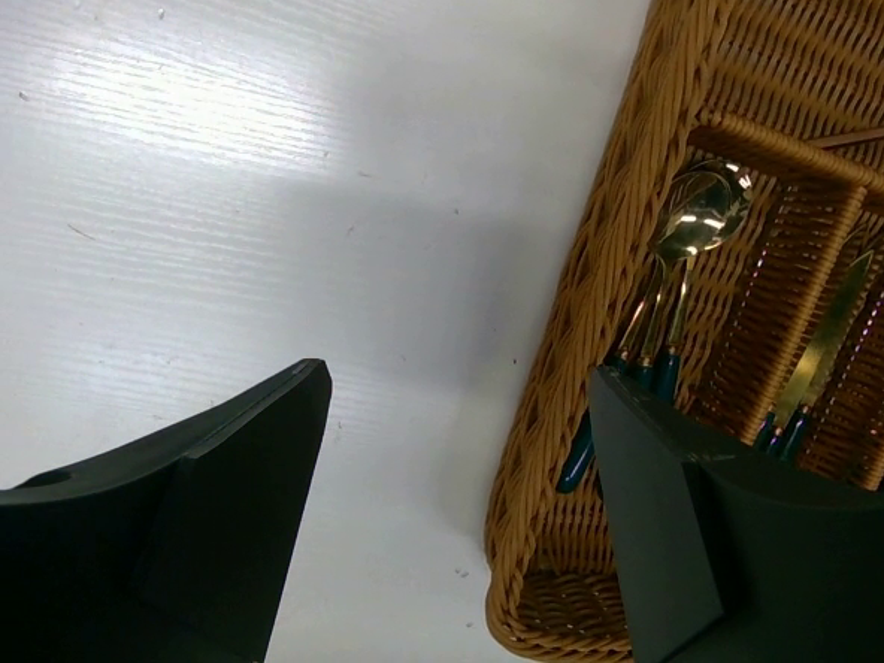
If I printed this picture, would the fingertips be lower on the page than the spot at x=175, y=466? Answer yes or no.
no
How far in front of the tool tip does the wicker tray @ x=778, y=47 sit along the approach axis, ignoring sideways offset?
19.9 cm
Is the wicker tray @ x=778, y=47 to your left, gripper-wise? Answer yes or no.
no
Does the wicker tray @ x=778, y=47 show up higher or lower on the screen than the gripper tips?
higher
